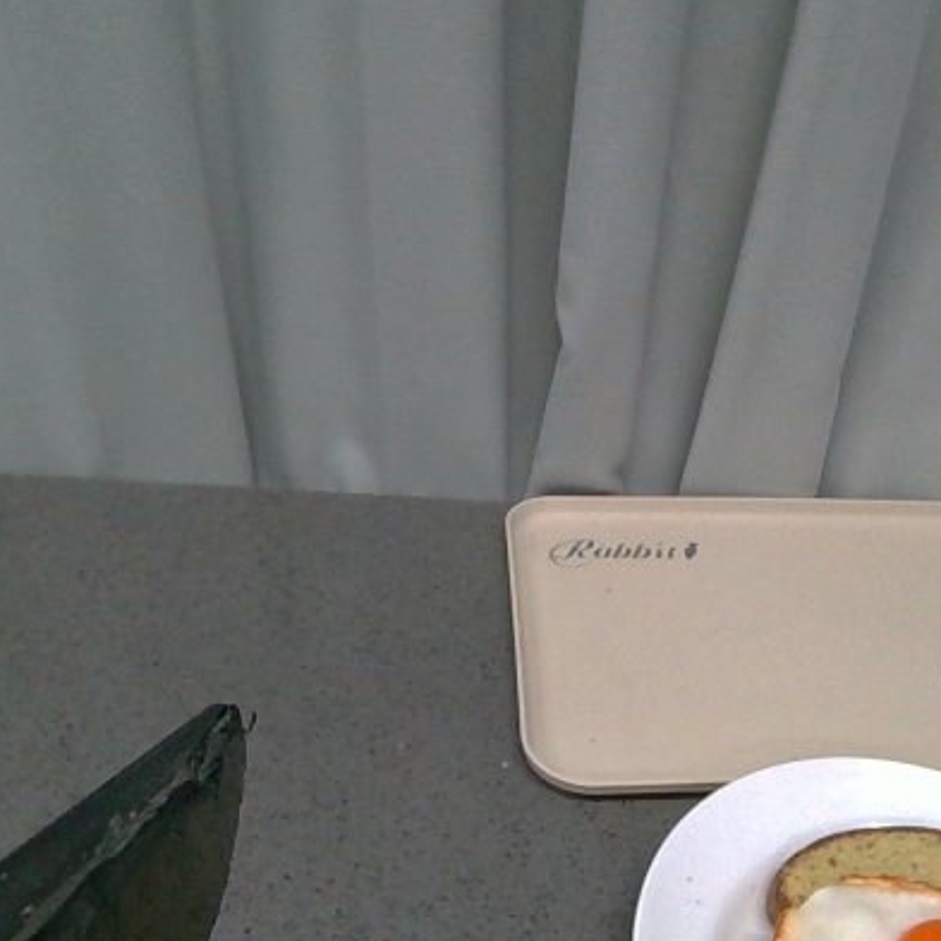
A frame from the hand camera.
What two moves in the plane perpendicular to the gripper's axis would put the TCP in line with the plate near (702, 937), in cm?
The gripper should go 5.2 cm right and 24.7 cm down.
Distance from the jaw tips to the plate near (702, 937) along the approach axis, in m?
Roughly 0.172 m ahead of the tips.
